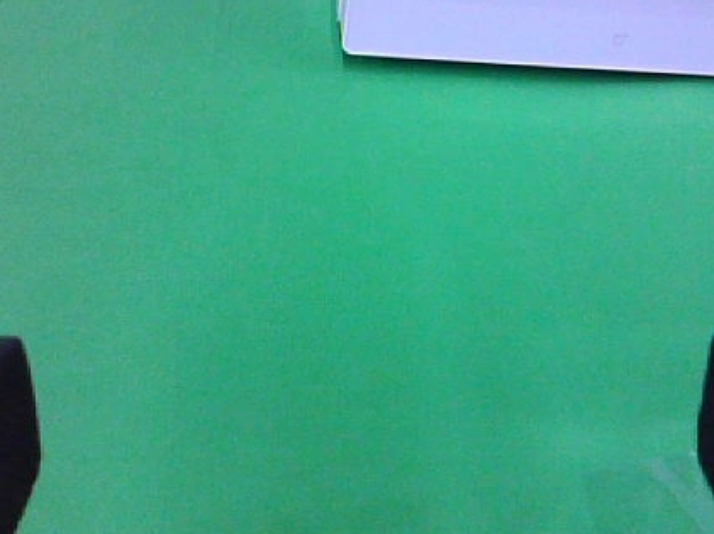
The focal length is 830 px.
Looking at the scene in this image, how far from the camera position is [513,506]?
371 mm

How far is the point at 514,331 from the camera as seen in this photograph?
0.419m

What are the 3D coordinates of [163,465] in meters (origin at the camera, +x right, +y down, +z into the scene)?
(-0.083, 0.085, 0.376)

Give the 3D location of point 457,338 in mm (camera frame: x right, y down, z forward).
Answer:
(49, 35, 415)

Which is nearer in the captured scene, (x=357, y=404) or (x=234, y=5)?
(x=357, y=404)

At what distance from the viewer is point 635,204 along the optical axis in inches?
18.54

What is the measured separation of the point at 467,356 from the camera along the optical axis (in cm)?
41.0

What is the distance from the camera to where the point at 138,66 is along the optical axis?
511mm

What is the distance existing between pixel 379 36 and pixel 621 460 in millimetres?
283

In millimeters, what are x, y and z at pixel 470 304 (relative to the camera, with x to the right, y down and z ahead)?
(57, 19, 426)

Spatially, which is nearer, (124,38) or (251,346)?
(251,346)

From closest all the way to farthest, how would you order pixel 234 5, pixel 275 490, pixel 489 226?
pixel 275 490 < pixel 489 226 < pixel 234 5

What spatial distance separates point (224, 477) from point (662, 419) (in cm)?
20.0

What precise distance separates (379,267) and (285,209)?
0.062 meters

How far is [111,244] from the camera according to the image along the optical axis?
1.436 feet

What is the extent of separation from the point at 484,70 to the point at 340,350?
223 millimetres

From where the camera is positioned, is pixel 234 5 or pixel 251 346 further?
pixel 234 5

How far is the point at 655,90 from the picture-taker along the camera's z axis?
52.7cm

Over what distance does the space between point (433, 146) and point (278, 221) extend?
10.5 centimetres

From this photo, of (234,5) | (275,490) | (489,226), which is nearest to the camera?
(275,490)

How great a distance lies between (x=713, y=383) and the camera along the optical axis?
119mm

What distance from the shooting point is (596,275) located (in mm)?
441

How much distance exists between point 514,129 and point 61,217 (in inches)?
10.33
